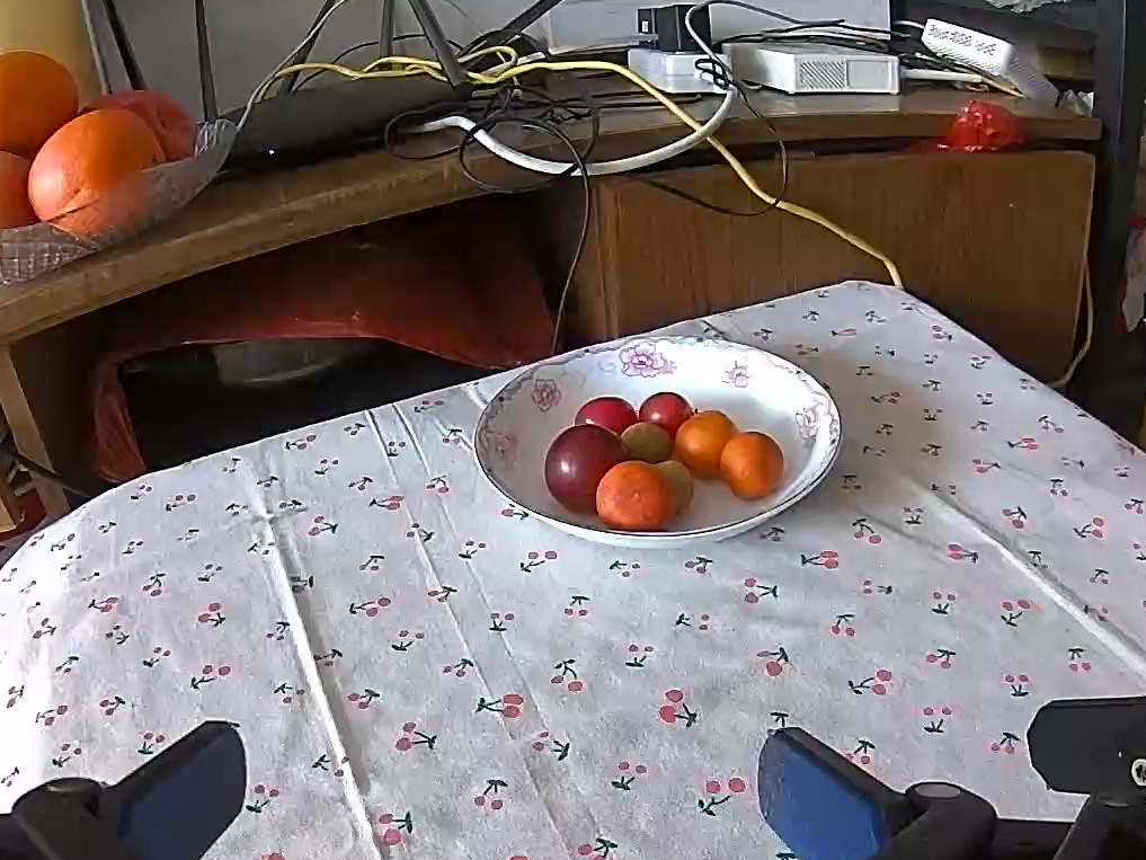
Going by the picture, should the flowered white plate at pixel x=767, y=395 be shifted left or right to make it more off-centre?
a. left b. right
b. right

Suppose the flowered white plate at pixel x=767, y=395 gets nudged to the right in the picture; would it end up more centred?
a. no b. yes
a. no

